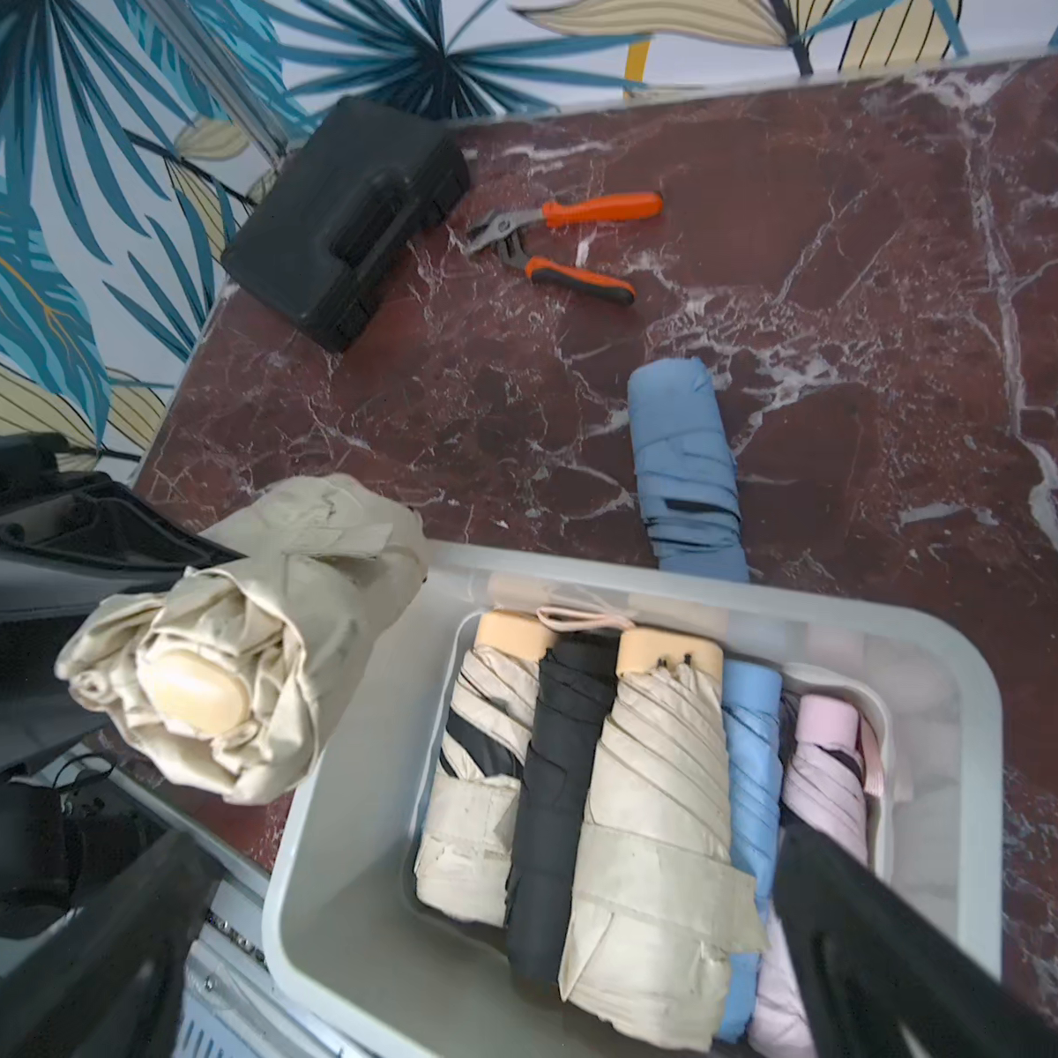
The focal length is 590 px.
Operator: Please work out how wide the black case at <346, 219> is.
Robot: approx. 9.2 inches
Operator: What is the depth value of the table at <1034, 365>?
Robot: approx. 14.7 inches
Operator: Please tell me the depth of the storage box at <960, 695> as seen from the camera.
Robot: approx. 8.6 inches
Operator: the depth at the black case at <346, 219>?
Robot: approx. 23.3 inches
